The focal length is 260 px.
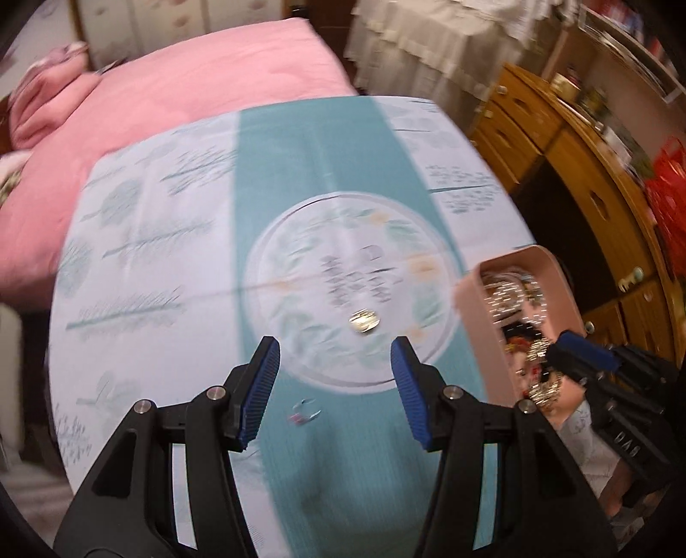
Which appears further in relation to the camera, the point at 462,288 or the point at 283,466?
the point at 462,288

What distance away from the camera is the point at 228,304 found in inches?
8.94

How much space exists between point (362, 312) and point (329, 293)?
0.034 meters

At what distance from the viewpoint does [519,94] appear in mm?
597

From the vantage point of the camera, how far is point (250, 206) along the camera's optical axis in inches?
10.85

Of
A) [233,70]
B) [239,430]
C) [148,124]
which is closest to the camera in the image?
[239,430]

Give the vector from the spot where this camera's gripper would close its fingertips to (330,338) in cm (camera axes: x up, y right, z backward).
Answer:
(-2.3, -0.5, -9.1)

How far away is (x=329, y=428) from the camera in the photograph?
18.8 centimetres

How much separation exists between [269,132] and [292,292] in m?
0.247

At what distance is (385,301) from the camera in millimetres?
239

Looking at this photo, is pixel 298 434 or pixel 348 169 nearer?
pixel 298 434

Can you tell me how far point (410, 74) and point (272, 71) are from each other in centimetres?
77.0

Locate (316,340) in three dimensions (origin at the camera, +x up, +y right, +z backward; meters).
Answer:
(-0.059, -0.017, -0.220)

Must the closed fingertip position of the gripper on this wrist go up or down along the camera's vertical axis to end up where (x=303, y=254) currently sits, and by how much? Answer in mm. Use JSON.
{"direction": "up", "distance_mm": 51}

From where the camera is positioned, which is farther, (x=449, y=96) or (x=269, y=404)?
(x=449, y=96)

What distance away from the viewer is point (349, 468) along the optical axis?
0.173m

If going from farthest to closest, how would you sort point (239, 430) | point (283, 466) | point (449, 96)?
point (449, 96), point (283, 466), point (239, 430)

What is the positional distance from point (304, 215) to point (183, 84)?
0.915 m

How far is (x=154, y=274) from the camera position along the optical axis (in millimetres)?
233

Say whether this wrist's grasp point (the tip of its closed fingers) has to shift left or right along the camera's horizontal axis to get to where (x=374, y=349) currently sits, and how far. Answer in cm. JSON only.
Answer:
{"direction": "right", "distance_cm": 3.3}

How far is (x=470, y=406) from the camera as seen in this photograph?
68 millimetres

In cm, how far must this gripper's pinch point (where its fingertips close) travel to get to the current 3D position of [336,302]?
10.5

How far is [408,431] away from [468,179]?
1.063 ft

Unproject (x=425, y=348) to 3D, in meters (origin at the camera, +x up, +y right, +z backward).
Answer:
(-0.071, 0.082, -0.222)

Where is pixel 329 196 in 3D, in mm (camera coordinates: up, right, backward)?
(83, -8, -288)

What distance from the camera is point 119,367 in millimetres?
186

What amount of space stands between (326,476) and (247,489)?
70 mm
